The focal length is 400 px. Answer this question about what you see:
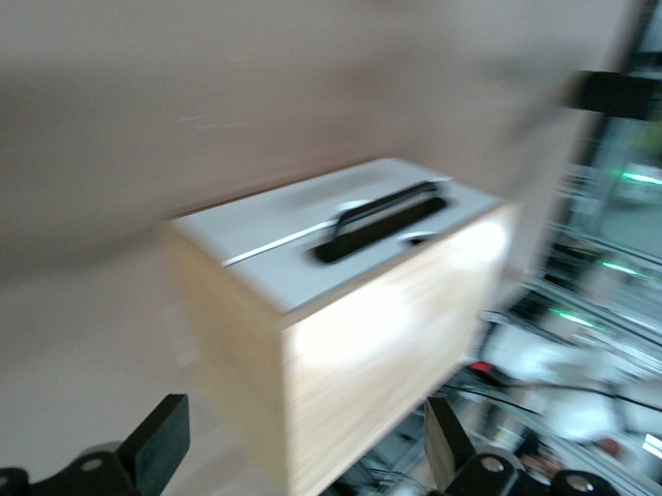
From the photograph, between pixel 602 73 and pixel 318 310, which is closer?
pixel 318 310

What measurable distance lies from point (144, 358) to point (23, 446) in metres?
0.129

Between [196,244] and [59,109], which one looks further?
[196,244]

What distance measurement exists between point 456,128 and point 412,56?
214mm

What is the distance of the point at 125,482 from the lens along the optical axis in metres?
0.094

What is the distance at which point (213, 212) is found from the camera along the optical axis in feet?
1.389

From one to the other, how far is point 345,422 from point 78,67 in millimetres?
384

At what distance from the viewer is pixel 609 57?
4.027ft

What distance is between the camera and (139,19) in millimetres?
314

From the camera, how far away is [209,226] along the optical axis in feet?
1.303

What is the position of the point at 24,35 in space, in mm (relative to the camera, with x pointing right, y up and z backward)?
(-211, 147, -271)

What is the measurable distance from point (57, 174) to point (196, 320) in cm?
18.3

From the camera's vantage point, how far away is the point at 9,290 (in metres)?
0.327

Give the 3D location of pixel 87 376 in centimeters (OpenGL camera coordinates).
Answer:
(-25.4, -12.8, -40.9)

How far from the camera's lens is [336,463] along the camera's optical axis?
42.5 cm

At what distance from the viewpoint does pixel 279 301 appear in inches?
11.72

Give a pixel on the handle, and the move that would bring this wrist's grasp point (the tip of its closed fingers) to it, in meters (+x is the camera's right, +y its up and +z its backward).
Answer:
[383,217], offset (0.059, 0.097, -0.234)

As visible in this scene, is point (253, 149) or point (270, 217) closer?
point (270, 217)
